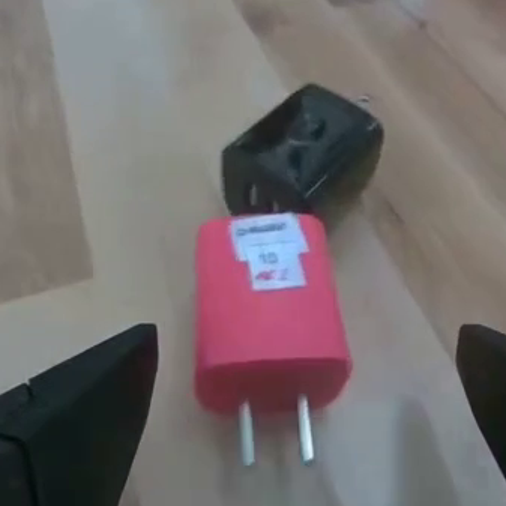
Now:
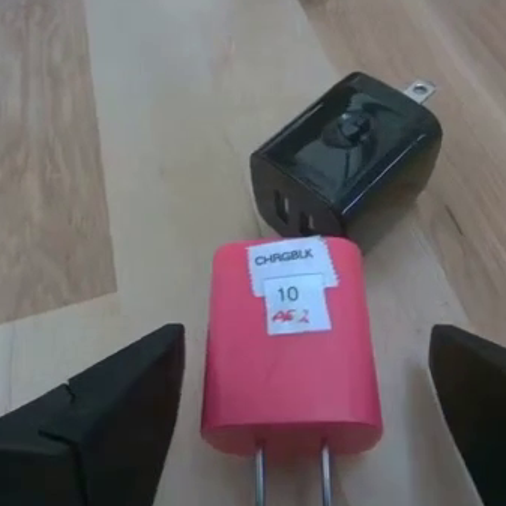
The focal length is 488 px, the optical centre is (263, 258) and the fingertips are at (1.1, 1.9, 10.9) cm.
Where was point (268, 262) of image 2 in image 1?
[248, 233]
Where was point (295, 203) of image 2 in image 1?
[262, 190]
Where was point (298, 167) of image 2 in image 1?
[267, 157]
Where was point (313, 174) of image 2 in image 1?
[280, 163]
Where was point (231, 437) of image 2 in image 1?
[223, 388]
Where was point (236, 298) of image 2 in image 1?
[222, 262]
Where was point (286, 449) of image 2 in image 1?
[270, 400]
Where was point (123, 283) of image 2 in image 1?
[100, 269]
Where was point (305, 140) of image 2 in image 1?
[272, 135]
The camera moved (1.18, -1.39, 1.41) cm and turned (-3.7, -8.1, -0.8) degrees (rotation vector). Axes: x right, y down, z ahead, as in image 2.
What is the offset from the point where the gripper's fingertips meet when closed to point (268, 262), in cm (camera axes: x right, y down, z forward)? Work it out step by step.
Match in image 1: (248, 233)
Lens distortion: small
Without the rotation = (248, 233) rotated by (3.7, 8.1, 0.8) degrees = (318, 201)
Disparity in y = 201 - 262 = -61 px
Pixels from centre = 201 - 258 = -57 px
Depth = (focal length * move down - pixels from centre * move ahead) / disparity = (488 * (-1.39) - (-57) * 1.41) / (-61) = (-678.32 - (-80.37)) / (-61) = -597.95 / (-61) = 9.8 cm
Right of the camera = (x - centre x) * depth / focal length = (268 - 263) * 9.8 / 488 = 0.1 cm
Down from the camera = (y - centre y) * depth / focal length = (262 - 258) * 9.8 / 488 = 0.1 cm
Offset = (right, down, depth) - fingertips = (0.1, 0.1, 9.8) - (1.1, 1.9, 10.9) = (-1.0, -1.8, -1.1) cm
Between the fingers? no
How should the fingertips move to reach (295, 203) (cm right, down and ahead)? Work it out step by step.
Match in image 1: (262, 190)
Lens distortion: small
Without the rotation = (262, 190) rotated by (3.7, 8.1, 0.8) degrees = (333, 157)
Disparity in y = 157 - 203 = -46 px
Pixels from centre = 157 - 258 = -101 px
Depth = (focal length * move down - pixels from centre * move ahead) / disparity = (488 * (-1.39) - (-101) * 1.41) / (-46) = (-678.32 - (-142.41)) / (-46) = -535.91 / (-46) = 11.7 cm
Right of the camera = (x - centre x) * depth / focal length = (295 - 263) * 11.7 / 488 = 0.8 cm
Down from the camera = (y - centre y) * depth / focal length = (203 - 258) * 11.7 / 488 = -1.3 cm
Offset = (right, down, depth) - fingertips = (0.8, -1.3, 11.7) - (1.1, 1.9, 10.9) = (-0.3, -3.2, 0.8) cm
Between the fingers? no
